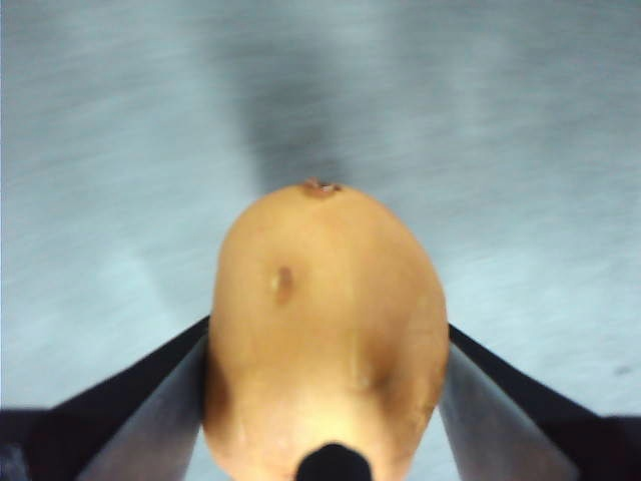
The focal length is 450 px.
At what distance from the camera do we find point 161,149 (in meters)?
0.167

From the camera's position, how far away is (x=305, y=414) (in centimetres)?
7.9

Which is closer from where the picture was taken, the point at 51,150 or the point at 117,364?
the point at 51,150

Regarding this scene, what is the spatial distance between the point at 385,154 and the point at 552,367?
0.349 feet

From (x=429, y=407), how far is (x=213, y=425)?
0.045 meters

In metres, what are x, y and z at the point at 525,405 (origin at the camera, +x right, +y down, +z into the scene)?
(0.037, 0.031, 0.085)

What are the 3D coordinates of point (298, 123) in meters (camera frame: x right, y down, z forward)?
(-0.010, -0.040, 0.155)

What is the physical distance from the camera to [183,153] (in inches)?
6.57

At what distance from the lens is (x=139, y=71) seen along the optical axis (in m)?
0.156

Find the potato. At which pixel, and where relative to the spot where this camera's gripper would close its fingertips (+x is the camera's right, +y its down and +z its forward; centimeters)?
[327,331], offset (0.0, -0.9, -5.2)

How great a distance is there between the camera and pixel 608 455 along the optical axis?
0.061 metres

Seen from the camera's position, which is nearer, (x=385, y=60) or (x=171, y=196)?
(x=385, y=60)

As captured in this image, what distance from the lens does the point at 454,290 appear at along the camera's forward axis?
0.554 ft

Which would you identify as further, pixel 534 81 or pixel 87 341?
pixel 87 341

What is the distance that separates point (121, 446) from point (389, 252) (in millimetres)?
59

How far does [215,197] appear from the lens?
0.172 m

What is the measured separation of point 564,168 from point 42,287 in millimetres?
216

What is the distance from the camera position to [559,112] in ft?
0.462
